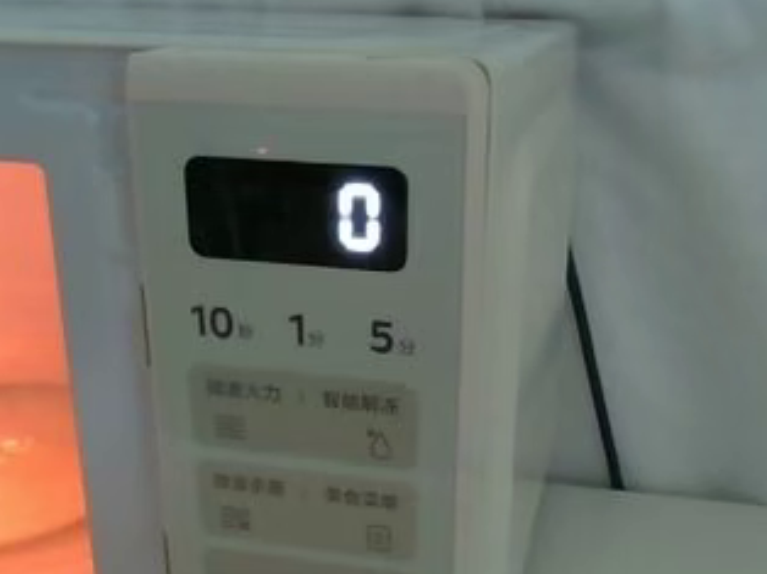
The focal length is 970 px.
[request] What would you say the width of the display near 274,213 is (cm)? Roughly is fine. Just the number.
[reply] 2
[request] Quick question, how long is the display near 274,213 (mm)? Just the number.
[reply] 52
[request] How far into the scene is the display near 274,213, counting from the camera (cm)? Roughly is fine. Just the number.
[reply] 22
